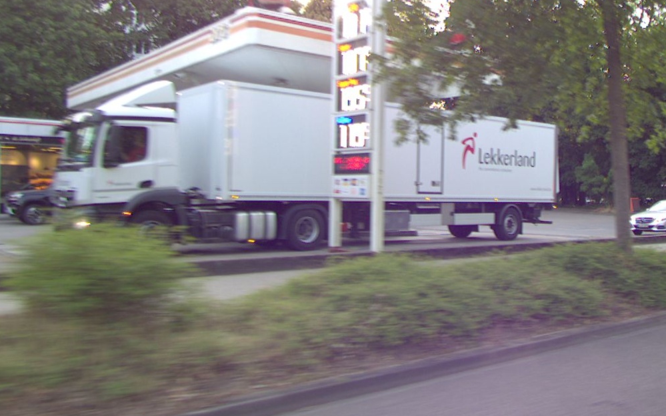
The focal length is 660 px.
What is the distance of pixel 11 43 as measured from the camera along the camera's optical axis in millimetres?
41877

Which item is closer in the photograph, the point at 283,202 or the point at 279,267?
the point at 279,267

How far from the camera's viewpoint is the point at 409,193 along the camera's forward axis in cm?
1782

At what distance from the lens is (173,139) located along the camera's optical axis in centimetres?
1434

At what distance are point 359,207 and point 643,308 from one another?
1031 cm

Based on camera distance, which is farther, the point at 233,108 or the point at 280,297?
the point at 233,108

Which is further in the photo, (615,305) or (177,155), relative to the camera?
(177,155)

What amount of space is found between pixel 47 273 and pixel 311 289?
102 inches

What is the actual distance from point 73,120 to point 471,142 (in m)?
10.6

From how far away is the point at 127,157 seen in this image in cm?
1413

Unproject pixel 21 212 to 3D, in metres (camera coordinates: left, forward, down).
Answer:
(12.23, 28.02, 0.16)

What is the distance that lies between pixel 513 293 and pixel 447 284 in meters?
0.85

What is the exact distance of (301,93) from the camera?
15.8 metres

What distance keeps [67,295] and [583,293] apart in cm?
550

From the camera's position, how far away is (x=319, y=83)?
18266 millimetres

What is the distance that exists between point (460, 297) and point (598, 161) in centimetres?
5683

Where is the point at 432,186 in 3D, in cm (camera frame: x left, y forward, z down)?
(-281, 1829, -59)

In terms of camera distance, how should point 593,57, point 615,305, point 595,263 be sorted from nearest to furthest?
point 615,305 → point 595,263 → point 593,57

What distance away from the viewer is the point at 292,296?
691cm

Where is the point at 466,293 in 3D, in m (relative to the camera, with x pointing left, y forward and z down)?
(-1.44, 6.97, 0.89)

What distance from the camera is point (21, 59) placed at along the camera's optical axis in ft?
137

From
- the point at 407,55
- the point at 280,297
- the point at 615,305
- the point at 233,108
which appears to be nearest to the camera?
the point at 280,297

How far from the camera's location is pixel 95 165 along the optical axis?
44.4 feet
